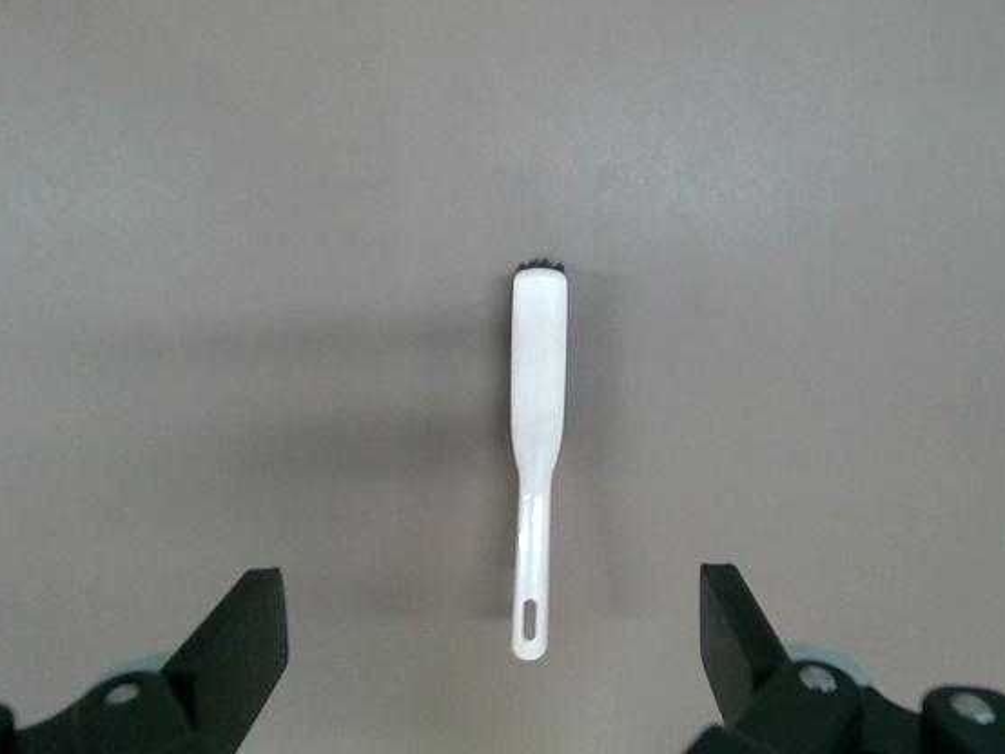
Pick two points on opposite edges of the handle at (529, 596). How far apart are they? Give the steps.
True size ≈ 12.0 cm
Opposite edges: (528, 659), (533, 492)
Size in the image = √((533 − 528)² + (659 − 492)²) = 167 px
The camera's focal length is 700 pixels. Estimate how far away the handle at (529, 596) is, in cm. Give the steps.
Depth = focal length × true size / size in the image = 700 × 12.0 / 167 = 50.3 cm
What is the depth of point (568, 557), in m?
0.574
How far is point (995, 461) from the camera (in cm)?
55.3
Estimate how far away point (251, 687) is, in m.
0.131
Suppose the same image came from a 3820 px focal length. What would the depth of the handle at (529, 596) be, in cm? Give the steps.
Depth = focal length × true size / size in the image = 3820 × 12.0 / 167 = 274.5 cm
